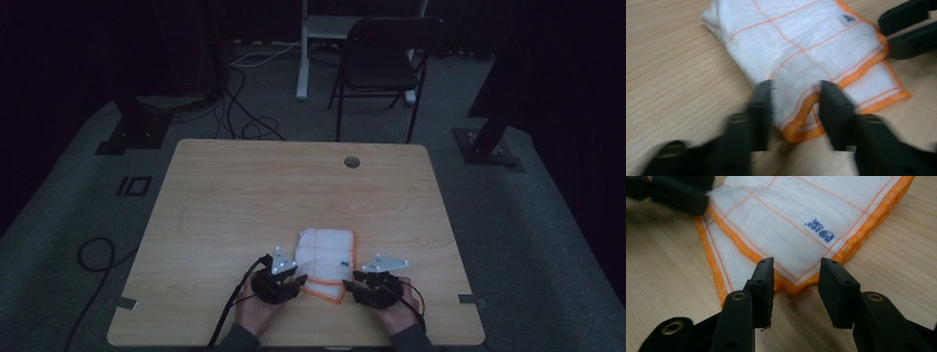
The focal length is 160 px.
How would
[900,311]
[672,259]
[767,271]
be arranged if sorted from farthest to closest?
[672,259], [900,311], [767,271]

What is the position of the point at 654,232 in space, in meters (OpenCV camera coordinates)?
(-0.138, -0.035, 0.172)

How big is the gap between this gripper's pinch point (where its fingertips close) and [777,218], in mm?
47

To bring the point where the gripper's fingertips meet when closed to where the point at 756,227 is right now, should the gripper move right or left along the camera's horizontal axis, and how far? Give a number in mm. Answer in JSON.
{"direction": "left", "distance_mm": 29}

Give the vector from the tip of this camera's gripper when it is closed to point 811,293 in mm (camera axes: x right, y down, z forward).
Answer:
(14, 13, 6)

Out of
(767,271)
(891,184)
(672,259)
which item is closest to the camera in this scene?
(767,271)

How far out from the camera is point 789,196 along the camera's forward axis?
0.140m

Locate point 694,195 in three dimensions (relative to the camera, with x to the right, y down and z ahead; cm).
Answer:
(-6.9, -5.6, 12.7)

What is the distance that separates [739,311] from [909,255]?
134 millimetres

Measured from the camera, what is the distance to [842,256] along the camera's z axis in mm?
114

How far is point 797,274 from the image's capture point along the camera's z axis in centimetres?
10.6

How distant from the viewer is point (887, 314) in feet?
0.184

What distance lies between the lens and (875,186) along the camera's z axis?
12.4 centimetres

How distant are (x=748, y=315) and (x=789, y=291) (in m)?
0.065

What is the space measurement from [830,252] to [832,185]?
71mm

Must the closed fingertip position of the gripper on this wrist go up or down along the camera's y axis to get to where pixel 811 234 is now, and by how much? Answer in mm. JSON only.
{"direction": "up", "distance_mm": 28}

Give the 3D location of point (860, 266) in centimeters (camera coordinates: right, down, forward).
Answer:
(6.2, 0.2, 12.3)

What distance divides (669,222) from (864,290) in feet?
0.674

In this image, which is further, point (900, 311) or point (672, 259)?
point (672, 259)

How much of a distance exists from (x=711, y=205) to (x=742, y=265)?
79 millimetres

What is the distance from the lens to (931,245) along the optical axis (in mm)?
123

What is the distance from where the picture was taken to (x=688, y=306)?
4.96 inches

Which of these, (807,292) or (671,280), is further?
(671,280)

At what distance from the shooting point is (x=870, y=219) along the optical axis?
12.4 centimetres

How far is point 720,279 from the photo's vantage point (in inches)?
4.90

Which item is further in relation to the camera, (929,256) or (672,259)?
(672,259)

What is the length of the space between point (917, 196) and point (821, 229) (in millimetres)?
112
